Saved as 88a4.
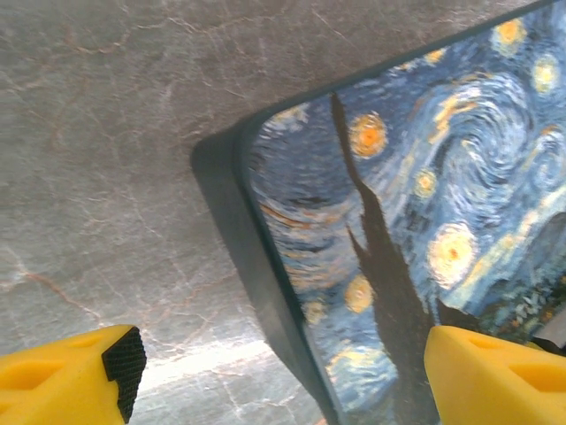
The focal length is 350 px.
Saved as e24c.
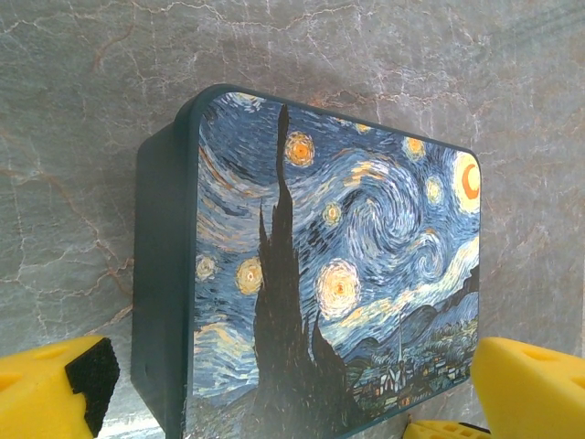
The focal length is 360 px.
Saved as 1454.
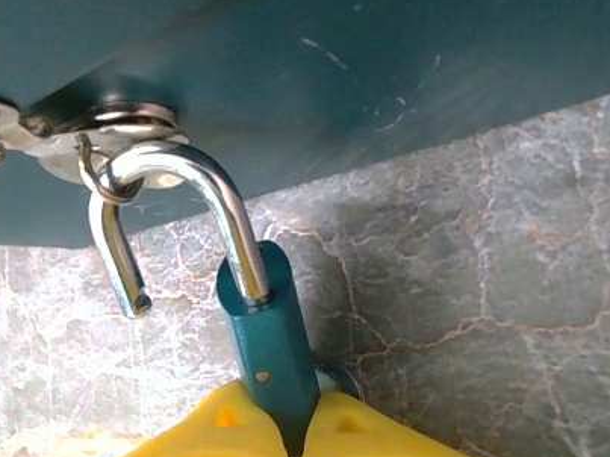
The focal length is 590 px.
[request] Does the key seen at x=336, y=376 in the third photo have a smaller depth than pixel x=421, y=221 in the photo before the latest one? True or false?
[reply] true
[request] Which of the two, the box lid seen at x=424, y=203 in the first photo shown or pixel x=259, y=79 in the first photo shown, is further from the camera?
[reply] pixel x=259, y=79 in the first photo shown
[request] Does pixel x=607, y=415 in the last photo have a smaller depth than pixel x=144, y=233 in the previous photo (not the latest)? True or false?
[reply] true
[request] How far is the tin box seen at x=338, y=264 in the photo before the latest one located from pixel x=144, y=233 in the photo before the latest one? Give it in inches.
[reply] approx. 3.2 inches
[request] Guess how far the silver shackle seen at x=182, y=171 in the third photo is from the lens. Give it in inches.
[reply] approx. 2.9 inches
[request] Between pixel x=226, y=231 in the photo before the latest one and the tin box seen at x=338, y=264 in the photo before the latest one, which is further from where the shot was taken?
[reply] the tin box seen at x=338, y=264 in the photo before the latest one
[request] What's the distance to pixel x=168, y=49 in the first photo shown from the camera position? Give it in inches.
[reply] approx. 5.7 inches
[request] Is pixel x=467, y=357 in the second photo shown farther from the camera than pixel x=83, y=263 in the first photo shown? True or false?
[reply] true
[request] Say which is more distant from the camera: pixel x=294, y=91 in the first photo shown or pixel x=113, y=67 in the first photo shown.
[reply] pixel x=294, y=91 in the first photo shown
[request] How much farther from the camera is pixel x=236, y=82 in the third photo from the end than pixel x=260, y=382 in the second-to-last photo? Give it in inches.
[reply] 1.5 inches
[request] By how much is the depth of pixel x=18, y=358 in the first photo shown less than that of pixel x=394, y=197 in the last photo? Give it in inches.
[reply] 1.1 inches
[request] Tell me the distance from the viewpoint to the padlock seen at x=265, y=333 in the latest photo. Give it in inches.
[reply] approx. 3.2 inches
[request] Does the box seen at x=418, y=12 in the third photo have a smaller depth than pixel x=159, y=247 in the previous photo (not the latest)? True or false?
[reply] true
